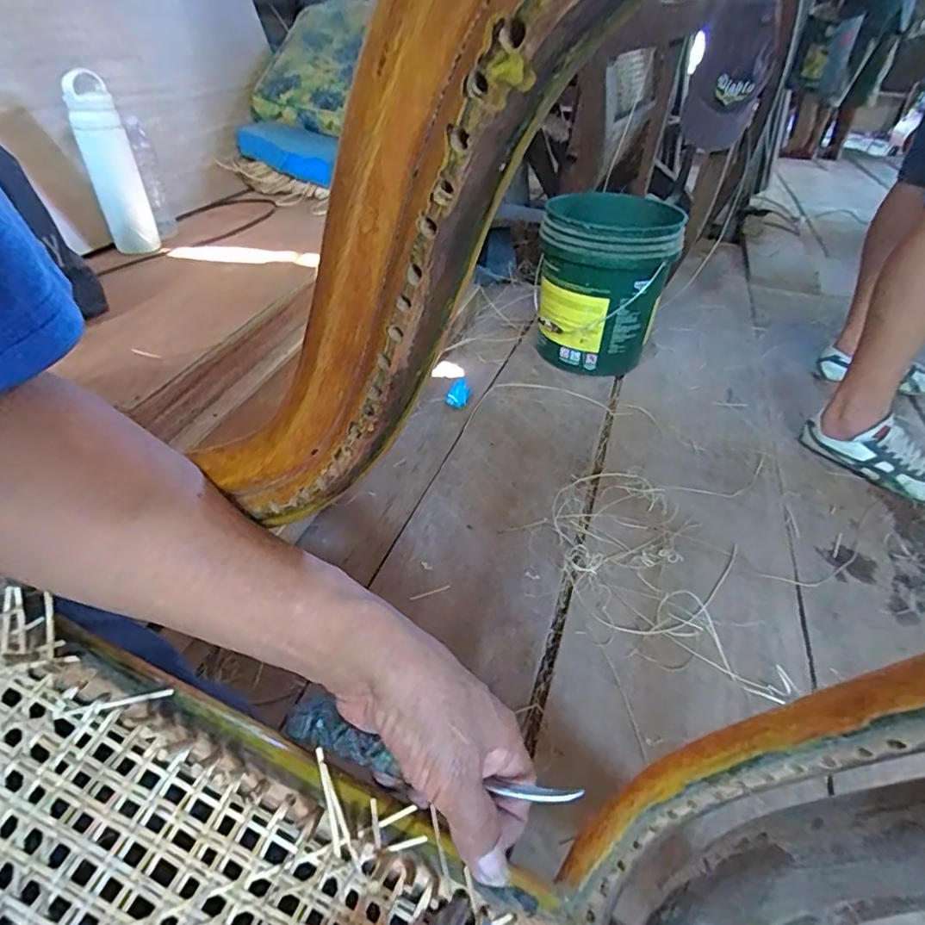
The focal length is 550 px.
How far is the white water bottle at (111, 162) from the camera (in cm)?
83.8
